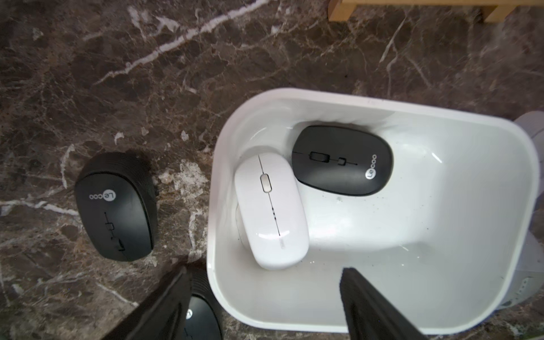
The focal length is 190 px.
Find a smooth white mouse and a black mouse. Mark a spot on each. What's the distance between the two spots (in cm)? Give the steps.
Smooth white mouse: pixel (265, 181), depth: about 17.0 cm
Black mouse: pixel (114, 190), depth: about 15.8 cm
Gap in the image plane: about 12.5 cm
Depth gap = 17.0 - 15.8 = 1.2 cm
Straight-line distance = sqrt(gap in the image plane^2 + depth gap^2) = sqrt(12.5^2 + 1.2^2) = 12.6 cm
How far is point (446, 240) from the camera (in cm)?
19.9
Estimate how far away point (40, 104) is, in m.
0.17
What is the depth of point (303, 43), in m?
0.18
